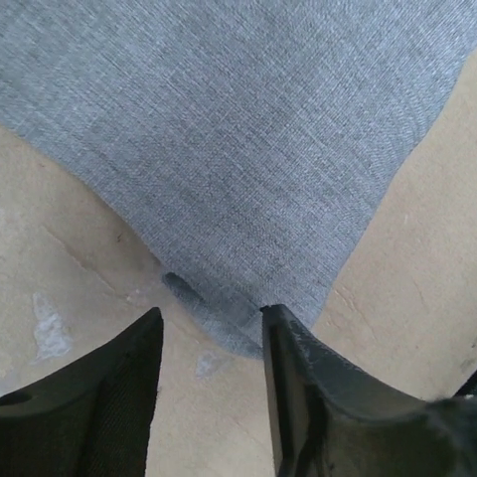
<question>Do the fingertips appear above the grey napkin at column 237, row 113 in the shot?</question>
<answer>no</answer>
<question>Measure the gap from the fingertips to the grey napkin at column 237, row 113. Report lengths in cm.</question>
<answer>6.8 cm</answer>
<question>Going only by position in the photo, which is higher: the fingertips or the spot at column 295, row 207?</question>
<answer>the spot at column 295, row 207</answer>
